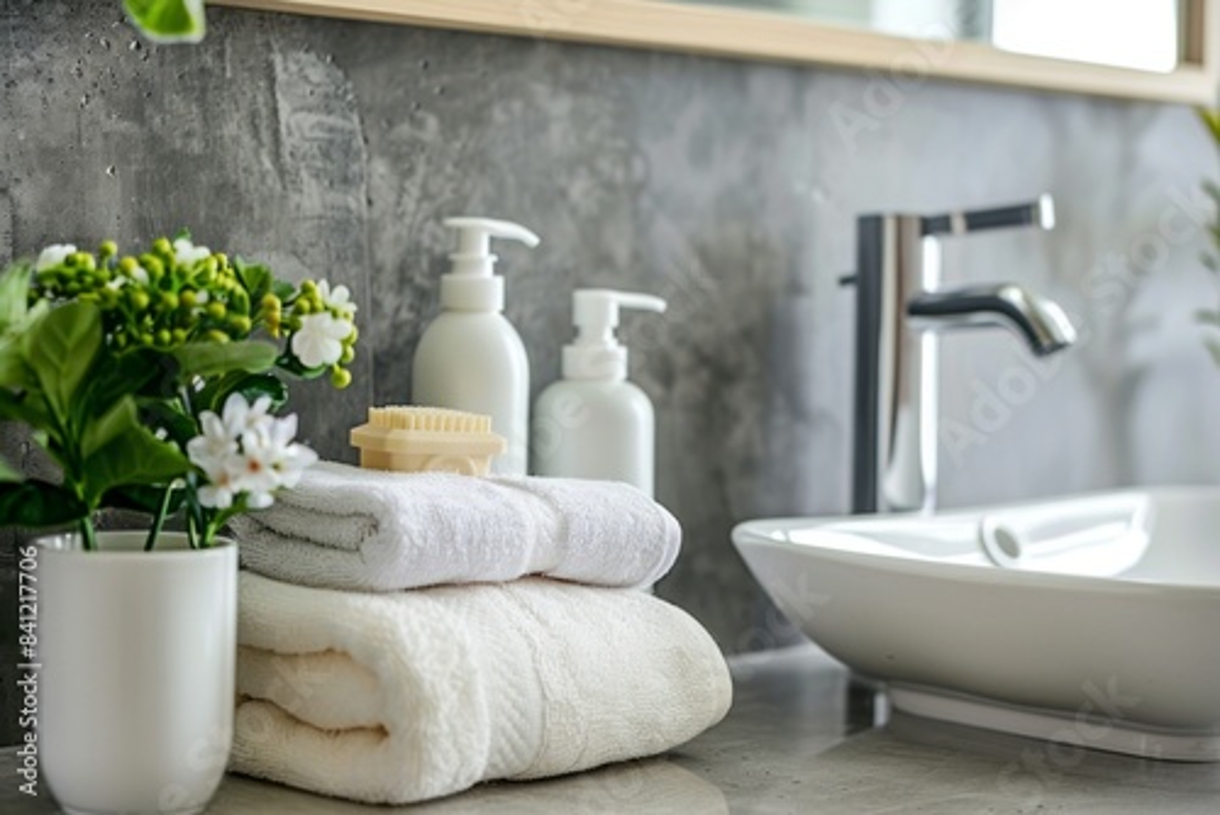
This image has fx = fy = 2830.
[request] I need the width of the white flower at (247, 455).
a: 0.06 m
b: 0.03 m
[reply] a
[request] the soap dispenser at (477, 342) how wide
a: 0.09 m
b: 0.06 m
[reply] b
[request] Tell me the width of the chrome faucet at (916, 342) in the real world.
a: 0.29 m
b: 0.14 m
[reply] b
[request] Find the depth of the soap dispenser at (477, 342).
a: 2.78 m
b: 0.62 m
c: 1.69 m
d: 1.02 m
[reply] c
